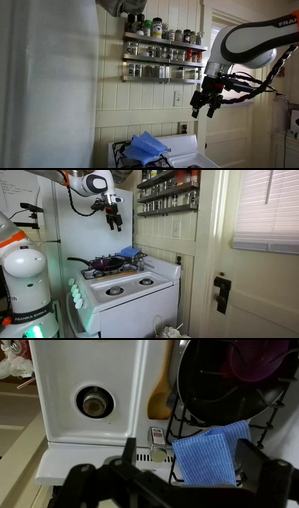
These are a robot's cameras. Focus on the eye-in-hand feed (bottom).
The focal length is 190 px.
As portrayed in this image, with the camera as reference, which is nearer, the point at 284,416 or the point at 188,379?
the point at 188,379

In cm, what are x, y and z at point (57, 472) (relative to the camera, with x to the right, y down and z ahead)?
(-25.0, 13.3, 50.5)

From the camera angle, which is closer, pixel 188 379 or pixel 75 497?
pixel 75 497

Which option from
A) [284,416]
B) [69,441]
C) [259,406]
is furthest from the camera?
[69,441]

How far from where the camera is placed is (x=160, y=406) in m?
0.497

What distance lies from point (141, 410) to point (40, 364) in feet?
0.869

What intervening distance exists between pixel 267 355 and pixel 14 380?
141.2 centimetres

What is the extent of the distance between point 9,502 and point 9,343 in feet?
1.610

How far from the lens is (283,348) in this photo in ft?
1.188

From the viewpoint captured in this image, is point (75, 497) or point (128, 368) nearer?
point (75, 497)

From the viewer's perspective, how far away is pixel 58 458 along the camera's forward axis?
53.2 centimetres

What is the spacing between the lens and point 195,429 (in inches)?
22.11

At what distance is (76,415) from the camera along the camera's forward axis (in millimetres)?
534

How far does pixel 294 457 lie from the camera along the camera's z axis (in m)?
0.467

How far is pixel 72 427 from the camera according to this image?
21.84 inches

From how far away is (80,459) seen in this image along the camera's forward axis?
21.23 inches

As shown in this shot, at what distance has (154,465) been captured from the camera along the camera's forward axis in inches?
22.03

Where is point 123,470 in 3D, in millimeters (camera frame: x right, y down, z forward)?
(-15, 27, 107)

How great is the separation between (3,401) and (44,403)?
0.860 m

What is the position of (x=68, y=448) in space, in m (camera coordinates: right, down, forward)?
(-0.245, 0.074, 0.558)

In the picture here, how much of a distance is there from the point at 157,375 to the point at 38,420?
574mm

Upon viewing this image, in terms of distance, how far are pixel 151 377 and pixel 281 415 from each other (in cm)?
36.0

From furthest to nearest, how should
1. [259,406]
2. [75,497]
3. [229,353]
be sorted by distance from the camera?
[259,406], [229,353], [75,497]
